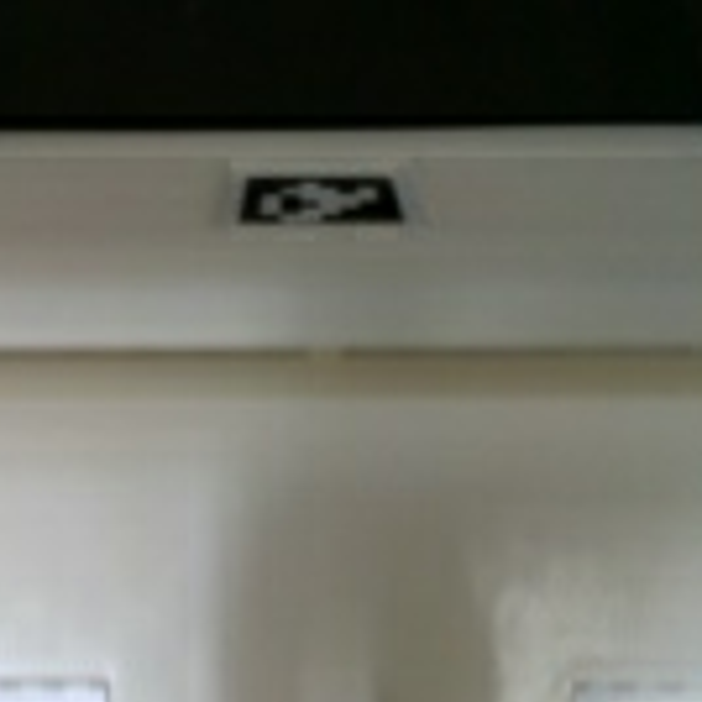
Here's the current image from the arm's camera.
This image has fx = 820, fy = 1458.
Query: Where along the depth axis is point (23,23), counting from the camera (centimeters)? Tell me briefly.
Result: Estimated at 12.8 cm.
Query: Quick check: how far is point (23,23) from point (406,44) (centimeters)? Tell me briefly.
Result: 6.0 cm
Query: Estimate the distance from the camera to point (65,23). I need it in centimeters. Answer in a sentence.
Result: I'd estimate 12.9 cm.
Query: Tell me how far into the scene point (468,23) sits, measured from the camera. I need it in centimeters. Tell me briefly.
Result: 13.3 cm.
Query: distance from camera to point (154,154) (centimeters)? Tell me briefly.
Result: Roughly 12.5 cm from the viewpoint.
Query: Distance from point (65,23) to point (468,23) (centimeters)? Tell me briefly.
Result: About 6.4 cm.
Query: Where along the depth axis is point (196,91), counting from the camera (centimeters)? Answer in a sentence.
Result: I'd say 13.2 cm.
